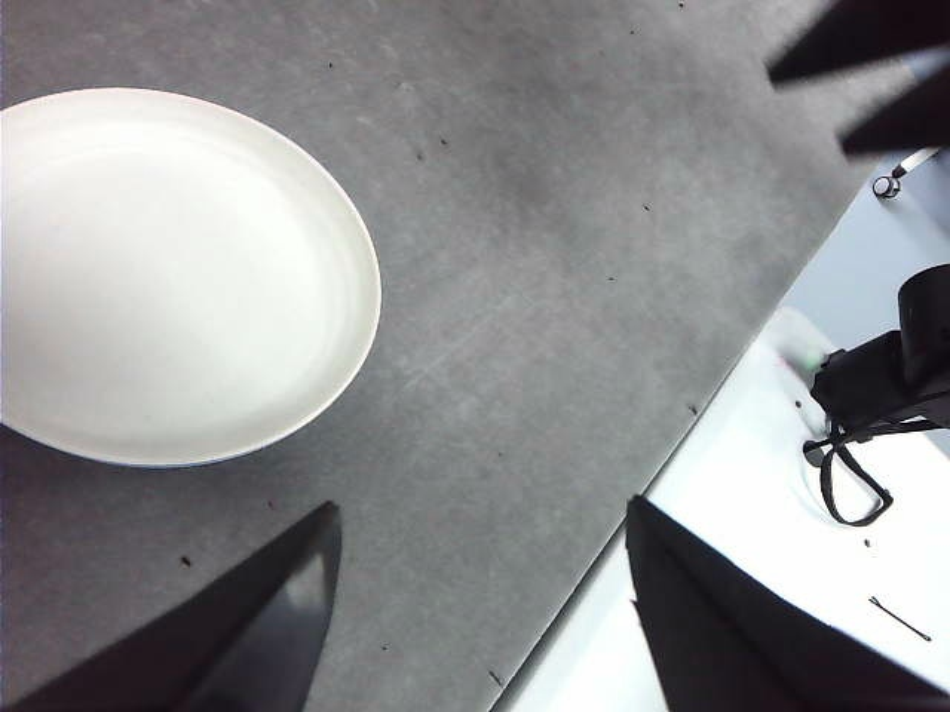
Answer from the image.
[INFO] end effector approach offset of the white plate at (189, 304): 189 millimetres
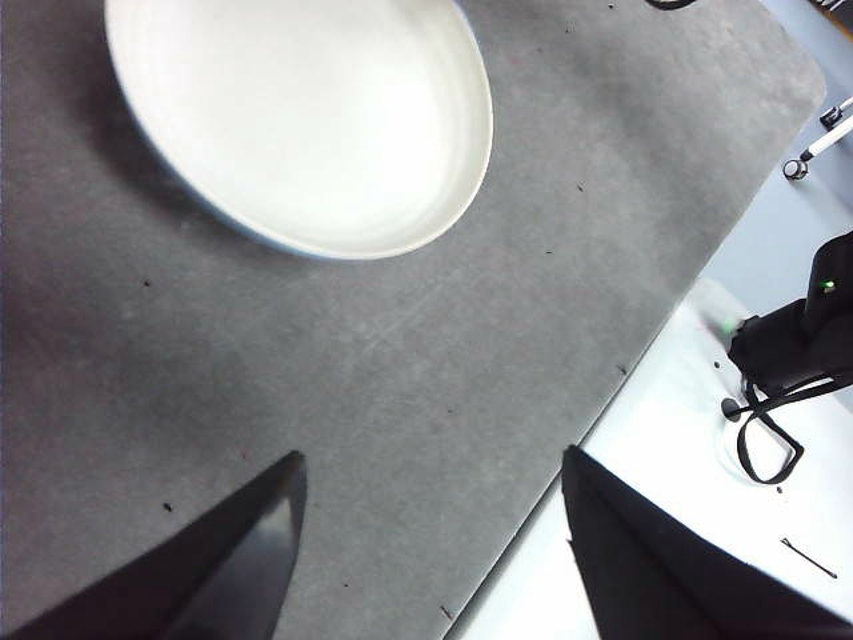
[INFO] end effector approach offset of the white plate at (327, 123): 283 millimetres
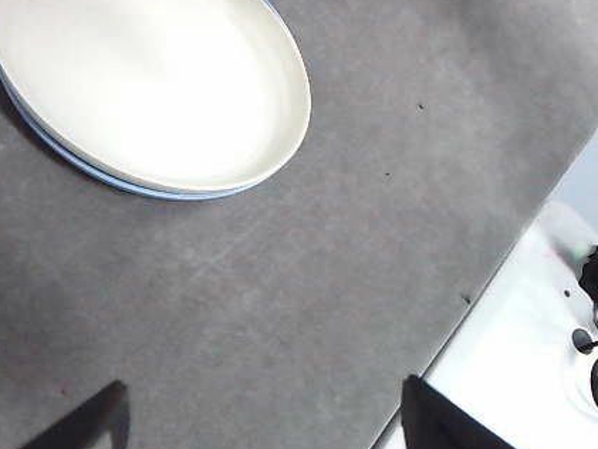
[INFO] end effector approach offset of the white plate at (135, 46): 336 millimetres
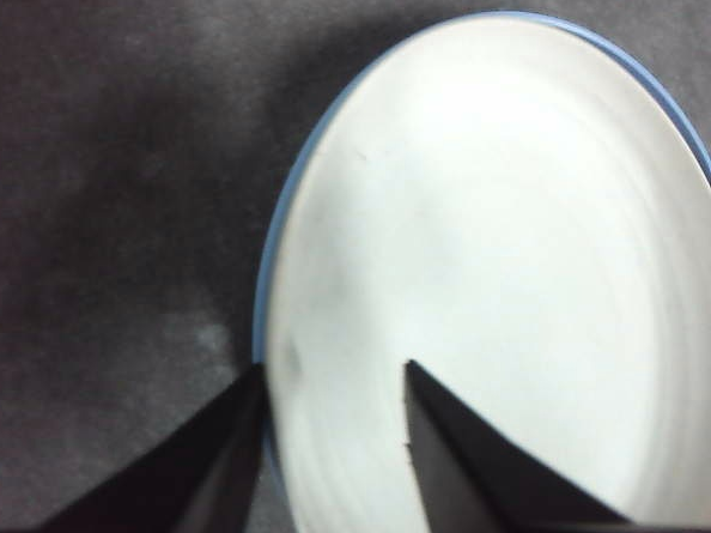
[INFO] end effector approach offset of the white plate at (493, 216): 76 millimetres
